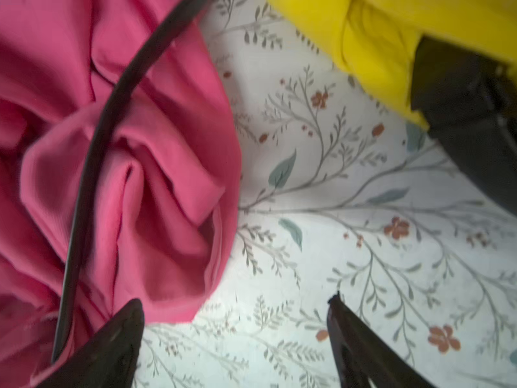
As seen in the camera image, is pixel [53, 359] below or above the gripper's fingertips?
In the camera image, pixel [53, 359] is below the gripper's fingertips.
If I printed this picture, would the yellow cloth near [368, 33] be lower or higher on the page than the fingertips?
In the picture, the yellow cloth near [368, 33] appears higher than the fingertips.
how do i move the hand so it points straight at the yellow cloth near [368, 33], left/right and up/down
Correction is 8.5 cm right and 11.0 cm up.
